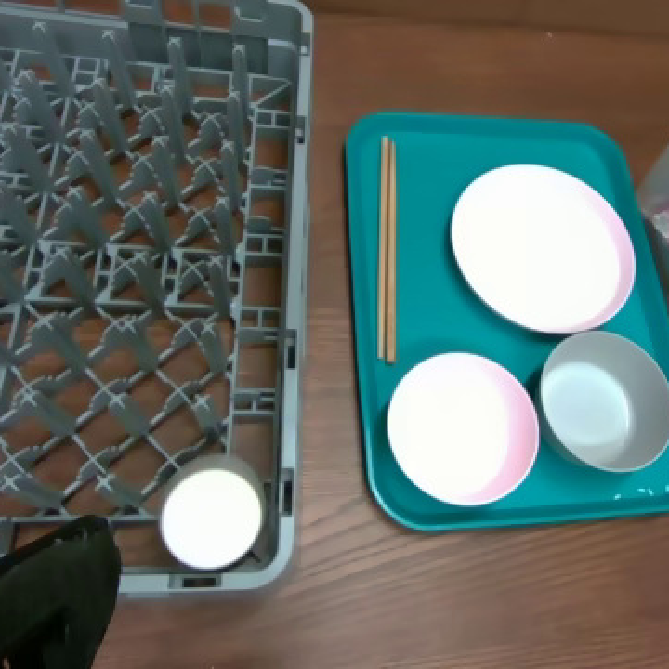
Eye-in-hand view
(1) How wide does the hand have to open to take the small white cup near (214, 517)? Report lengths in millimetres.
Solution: 58 millimetres
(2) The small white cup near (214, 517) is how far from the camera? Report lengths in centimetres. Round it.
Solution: The camera is 35 centimetres from the small white cup near (214, 517).
